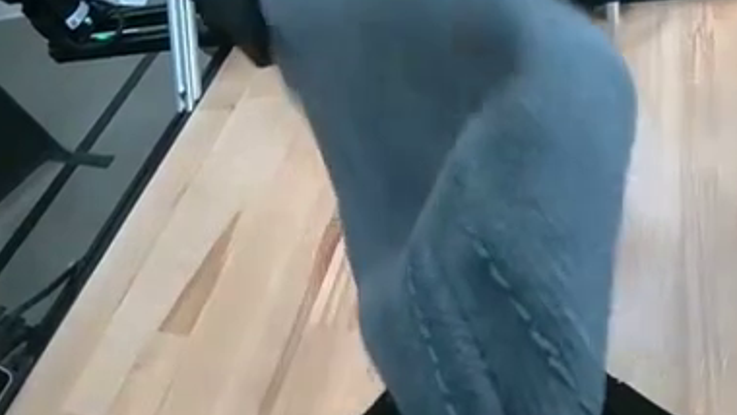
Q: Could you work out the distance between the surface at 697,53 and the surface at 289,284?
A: Looks like 36.7 centimetres.
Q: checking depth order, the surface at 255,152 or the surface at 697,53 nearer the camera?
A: I'd say the surface at 697,53.
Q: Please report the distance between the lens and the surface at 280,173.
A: Its depth is about 56.7 centimetres.
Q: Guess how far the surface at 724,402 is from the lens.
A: The camera is 31.2 centimetres from the surface at 724,402.
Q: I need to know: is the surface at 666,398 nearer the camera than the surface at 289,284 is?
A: Yep.
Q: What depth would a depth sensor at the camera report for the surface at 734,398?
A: Estimated at 31.2 centimetres.
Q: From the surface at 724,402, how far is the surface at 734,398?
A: Approximately 0.5 centimetres.
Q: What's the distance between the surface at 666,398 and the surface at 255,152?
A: 41.2 centimetres or so.
